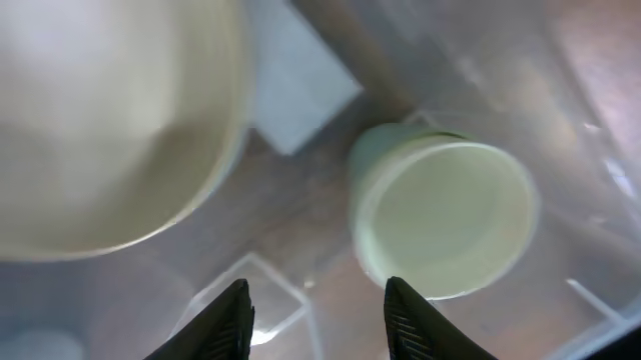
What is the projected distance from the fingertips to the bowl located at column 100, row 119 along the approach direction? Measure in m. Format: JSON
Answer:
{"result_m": 0.123}
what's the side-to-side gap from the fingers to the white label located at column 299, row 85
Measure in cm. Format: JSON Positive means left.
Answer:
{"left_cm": 1.4}
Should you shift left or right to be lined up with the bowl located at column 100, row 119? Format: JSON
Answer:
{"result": "left"}
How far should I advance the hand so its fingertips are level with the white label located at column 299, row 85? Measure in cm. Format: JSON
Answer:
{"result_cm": 15.5}
